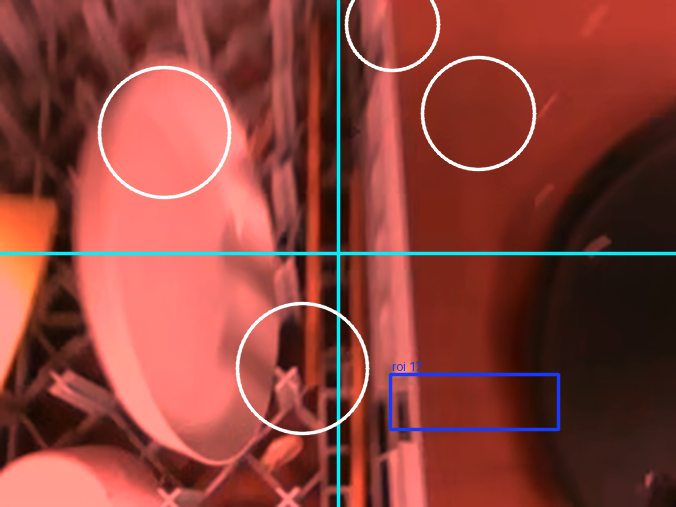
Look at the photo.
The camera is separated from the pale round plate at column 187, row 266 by 15.0 inches.
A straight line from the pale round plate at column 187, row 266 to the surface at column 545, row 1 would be 12.5 inches long.
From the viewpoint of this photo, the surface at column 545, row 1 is 21.0 inches away.
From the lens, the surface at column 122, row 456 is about 15.2 inches away.
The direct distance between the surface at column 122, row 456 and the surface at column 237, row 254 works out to 4.8 inches.
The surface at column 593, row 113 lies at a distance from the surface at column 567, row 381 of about 6.8 inches.
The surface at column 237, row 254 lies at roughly 16.8 inches from the camera.
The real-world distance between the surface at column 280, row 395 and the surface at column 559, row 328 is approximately 6.5 inches.
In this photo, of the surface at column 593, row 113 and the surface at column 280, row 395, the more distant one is the surface at column 593, row 113.
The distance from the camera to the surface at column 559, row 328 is 18.0 inches.
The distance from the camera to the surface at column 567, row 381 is 17.7 inches.
